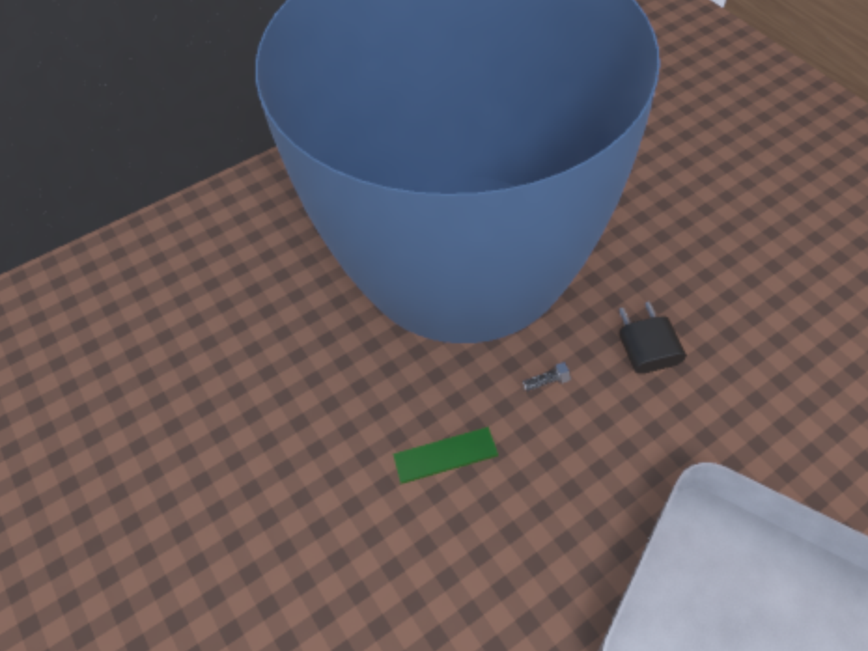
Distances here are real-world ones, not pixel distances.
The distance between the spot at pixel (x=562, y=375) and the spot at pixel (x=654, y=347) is 2.5 in.
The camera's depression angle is 57 deg.
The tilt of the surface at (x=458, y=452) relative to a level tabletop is 1 deg.
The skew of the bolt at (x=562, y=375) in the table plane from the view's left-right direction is 20 deg.
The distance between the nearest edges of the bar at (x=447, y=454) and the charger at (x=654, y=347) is 4.0 in.
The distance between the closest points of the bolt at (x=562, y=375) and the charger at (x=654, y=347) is 1.6 in.
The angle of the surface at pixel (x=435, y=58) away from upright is 10 deg.
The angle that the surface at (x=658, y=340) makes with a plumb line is 90 deg.
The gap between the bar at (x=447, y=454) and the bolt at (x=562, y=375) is 1.3 in.
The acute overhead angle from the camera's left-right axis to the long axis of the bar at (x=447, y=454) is 15 deg.
